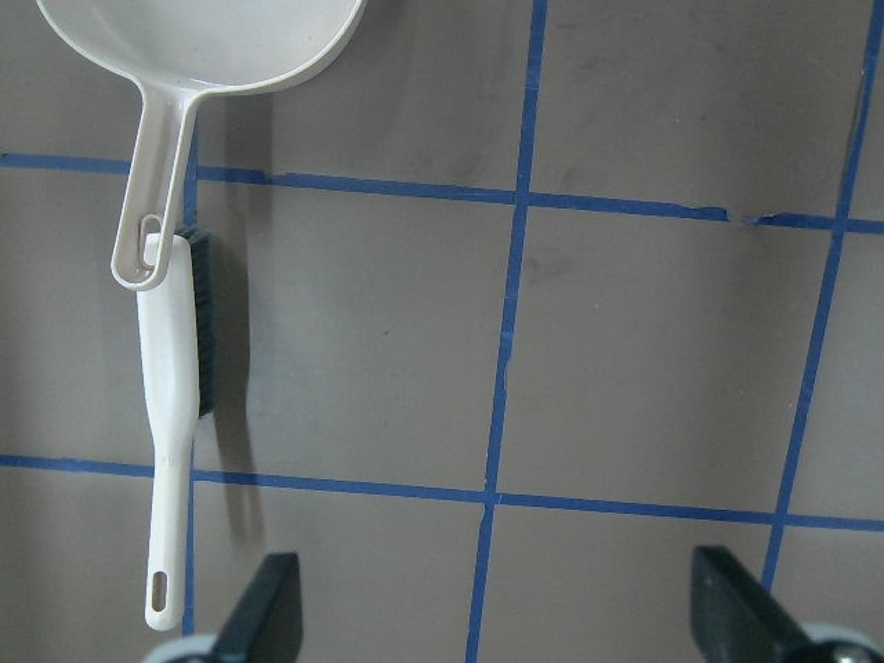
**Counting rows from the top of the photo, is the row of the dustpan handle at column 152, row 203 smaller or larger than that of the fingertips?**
smaller

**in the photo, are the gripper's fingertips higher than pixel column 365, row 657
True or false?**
true

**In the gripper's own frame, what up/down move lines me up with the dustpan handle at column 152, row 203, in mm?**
113 mm up

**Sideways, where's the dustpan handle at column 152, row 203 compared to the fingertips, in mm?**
198 mm left

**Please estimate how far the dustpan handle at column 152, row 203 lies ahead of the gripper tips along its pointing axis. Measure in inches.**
10.0 in

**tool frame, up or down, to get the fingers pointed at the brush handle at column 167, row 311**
up

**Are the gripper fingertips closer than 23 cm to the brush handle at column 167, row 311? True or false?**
false

